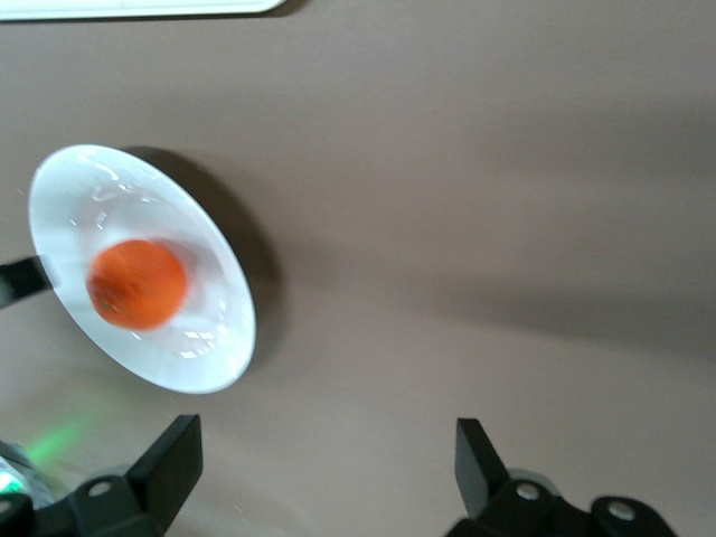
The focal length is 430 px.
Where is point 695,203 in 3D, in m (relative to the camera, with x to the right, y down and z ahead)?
(0.163, -0.033, 0.209)

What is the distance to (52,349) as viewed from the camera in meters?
0.51

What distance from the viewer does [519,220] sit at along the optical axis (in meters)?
0.24

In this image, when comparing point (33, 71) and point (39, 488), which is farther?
point (39, 488)

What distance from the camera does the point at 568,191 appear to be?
228 millimetres

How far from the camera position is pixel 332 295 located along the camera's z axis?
0.32 m

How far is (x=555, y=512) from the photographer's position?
0.327ft

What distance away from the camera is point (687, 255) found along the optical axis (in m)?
0.22

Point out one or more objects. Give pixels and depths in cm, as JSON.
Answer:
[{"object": "orange", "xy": [137, 284], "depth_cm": 32.5}, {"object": "plate", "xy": [214, 329], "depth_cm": 36.3}]

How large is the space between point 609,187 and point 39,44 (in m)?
0.40

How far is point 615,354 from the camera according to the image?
257mm

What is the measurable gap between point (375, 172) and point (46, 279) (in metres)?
0.33

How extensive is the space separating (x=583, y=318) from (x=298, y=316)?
0.653 ft

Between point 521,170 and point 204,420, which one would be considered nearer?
point 521,170

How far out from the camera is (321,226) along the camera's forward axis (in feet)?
0.96

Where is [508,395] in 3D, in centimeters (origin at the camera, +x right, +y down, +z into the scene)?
(10.2, 8.6, 29.8)

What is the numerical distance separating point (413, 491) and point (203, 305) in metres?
0.24

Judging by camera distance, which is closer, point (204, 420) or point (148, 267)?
point (148, 267)
